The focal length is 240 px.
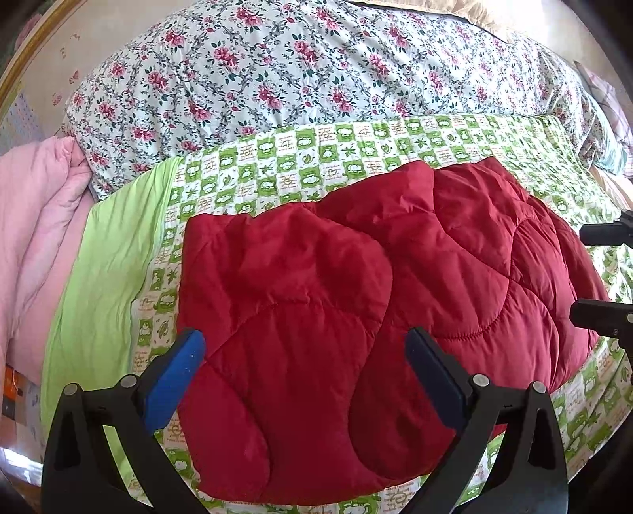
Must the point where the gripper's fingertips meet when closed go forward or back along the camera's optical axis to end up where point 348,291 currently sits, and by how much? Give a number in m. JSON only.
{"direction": "forward", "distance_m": 0.051}

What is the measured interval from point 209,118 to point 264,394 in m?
0.48

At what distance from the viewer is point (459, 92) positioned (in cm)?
38.6

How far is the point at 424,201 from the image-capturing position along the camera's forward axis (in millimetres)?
221

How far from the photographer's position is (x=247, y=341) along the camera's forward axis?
0.18m

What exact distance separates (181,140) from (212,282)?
39.4 cm

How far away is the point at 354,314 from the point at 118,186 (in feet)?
2.05

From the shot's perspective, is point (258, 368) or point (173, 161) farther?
point (173, 161)

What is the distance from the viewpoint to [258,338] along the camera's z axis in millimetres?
175

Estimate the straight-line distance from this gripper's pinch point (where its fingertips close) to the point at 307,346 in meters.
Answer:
0.04

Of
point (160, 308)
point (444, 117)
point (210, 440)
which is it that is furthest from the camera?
point (444, 117)

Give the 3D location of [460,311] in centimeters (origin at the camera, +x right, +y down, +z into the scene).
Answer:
(11.2, 3.8, 14.7)

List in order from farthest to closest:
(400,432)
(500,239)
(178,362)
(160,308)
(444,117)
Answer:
(444,117) → (160,308) → (500,239) → (400,432) → (178,362)

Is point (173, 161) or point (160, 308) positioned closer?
point (160, 308)

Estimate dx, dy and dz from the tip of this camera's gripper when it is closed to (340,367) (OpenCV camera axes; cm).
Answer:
(2.4, 3.7, 1.9)

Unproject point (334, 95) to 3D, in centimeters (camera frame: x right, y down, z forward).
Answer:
(5.9, -32.4, 40.5)

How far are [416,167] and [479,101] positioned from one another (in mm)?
454

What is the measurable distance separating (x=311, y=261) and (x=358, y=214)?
73 mm

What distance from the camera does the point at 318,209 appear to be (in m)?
0.26

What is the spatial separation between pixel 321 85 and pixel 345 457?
53.7 centimetres

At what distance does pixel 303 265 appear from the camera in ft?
0.67

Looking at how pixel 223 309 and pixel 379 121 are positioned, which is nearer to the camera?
pixel 223 309

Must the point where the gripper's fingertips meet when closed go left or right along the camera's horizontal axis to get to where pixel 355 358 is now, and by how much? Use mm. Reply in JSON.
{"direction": "right", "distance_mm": 34}

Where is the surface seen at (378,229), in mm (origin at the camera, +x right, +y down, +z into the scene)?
(68, -27, 217)

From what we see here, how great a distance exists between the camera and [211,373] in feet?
0.55

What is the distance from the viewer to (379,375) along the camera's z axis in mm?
140

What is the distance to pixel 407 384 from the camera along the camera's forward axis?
13.2cm
